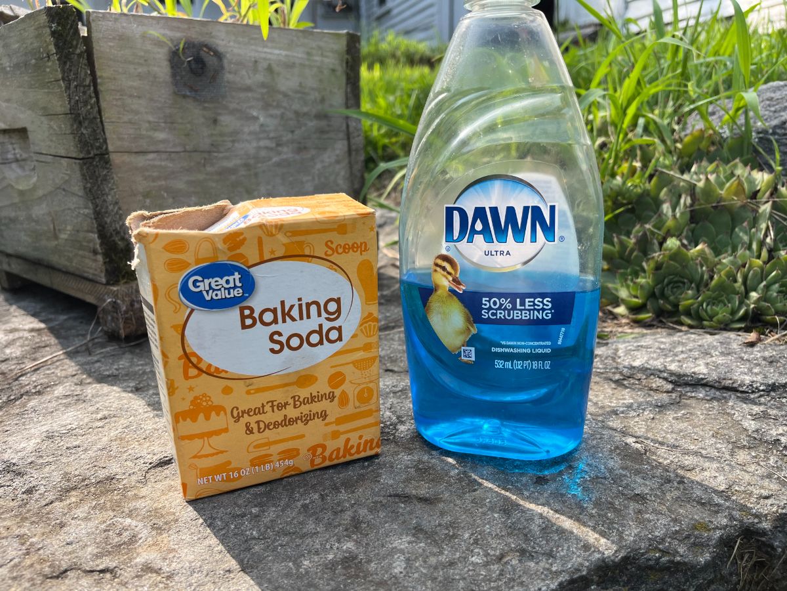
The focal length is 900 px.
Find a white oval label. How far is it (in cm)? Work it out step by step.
Position in the image: (279, 320)
Edges: (191, 347), (357, 295)
Apparent size = √((357 − 191)² + (347 − 295)²) = 174 px
Real size ≈ 8.6 cm
Distance from the camera = focal length × real size / apparent size = 900 × 8.6 / 174 = 44.5 cm
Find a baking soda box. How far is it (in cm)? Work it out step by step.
Position in the image: (263, 336)
Edges: (256, 201), (270, 478)
Apparent size = √((270 − 256)² + (478 − 201)²) = 277 px
Real size ≈ 13.7 cm
Distance from the camera = focal length × real size / apparent size = 900 × 13.7 / 277 = 44.5 cm
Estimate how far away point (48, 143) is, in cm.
61.6
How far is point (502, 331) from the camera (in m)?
0.47
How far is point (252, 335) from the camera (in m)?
0.44
